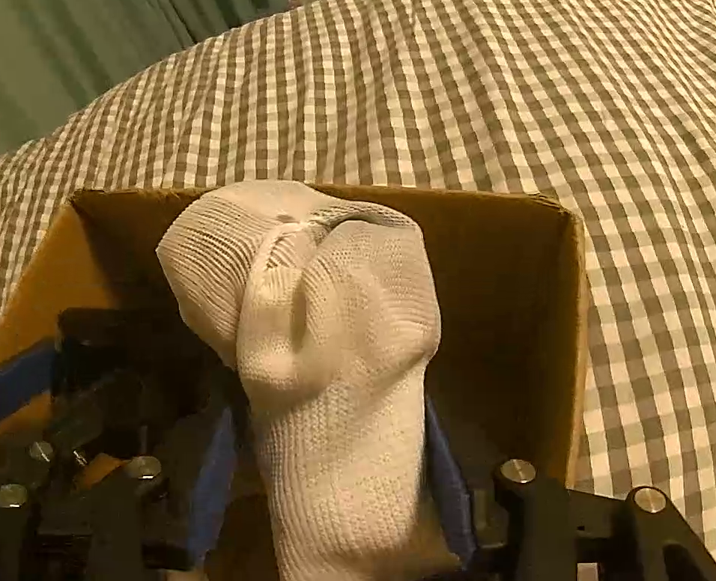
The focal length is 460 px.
### From the viewpoint of this shot, is the white knitted sock located at (316, 299) under 6.1 cm away? Yes or no?
no

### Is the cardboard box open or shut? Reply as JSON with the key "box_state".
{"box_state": "open"}

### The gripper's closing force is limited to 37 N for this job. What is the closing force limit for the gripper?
The gripper's closing force limit is 37 N.

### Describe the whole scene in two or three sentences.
A whitish knitted sock is held by a gripper with black and blue parts, above an open cardboard box. The box rests on a checkered cloth in brown and cream. Some green fabric can be seen in the top left corner.

### Could you tell me how far apart point (589, 91) and the white knitted sock located at (316, 299) really are?
30.3 cm

### I want the depth gap: how far behind point (145, 389) is point (195, 23)?
180.9 cm

### Given 56 cm, is point (589, 91) nearer the camera than that? Yes or no?
yes

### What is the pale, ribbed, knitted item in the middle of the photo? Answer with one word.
Sock

